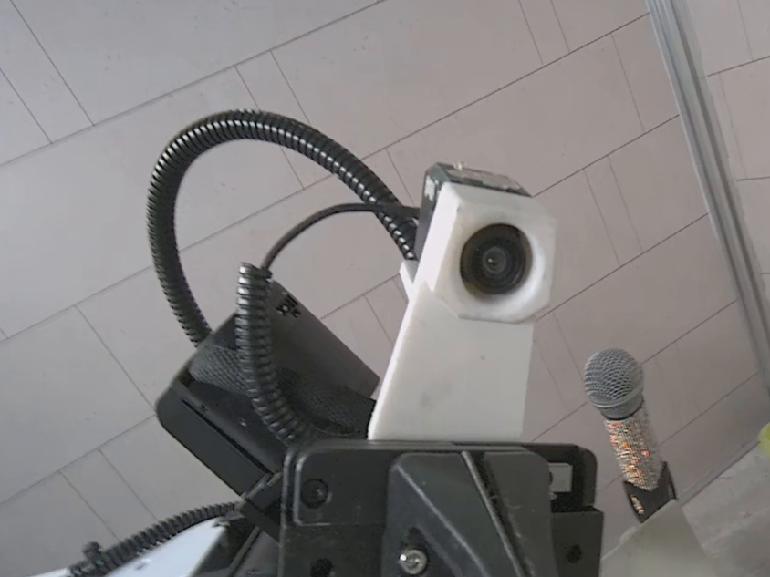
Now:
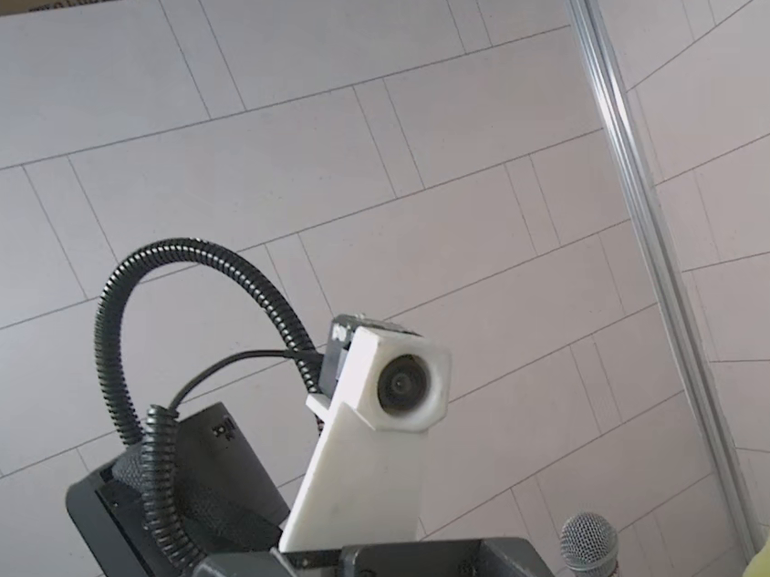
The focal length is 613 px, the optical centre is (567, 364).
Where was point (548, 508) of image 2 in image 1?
[569, 345]
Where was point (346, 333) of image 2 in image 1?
moved
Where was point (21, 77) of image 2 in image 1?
out of view
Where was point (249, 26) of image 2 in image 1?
out of view
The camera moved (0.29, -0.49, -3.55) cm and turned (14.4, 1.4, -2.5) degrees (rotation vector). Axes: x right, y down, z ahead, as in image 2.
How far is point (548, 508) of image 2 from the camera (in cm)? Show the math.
Match in image 1: (569, 345)
Lens distortion: small, but non-square pixels can throw off triangulation
Depth ~ 81.3 cm
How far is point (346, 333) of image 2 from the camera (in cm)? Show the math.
Match in image 1: it moved, so can't triangulate
Depth ~ 24.1 cm
